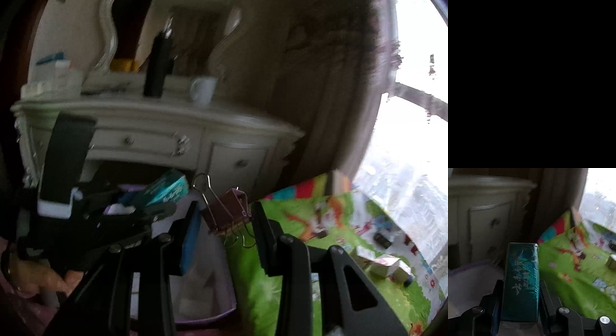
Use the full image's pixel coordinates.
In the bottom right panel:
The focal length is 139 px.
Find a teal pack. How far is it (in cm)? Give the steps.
Location: (521, 283)
Edges: (504, 282), (539, 283)
Apparent span = √((539 − 504)² + (283 − 282)²) = 35 px
True span ≈ 2.6 cm
Depth = focal length × true span ÷ apparent span = 139 × 2.6 ÷ 35 = 10.3 cm
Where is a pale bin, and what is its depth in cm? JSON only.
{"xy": [450, 294], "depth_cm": 29.7}
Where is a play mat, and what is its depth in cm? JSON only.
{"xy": [600, 290], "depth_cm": 31.6}
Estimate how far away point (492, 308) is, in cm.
8.1
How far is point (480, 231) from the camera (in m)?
0.452
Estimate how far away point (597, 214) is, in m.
0.714
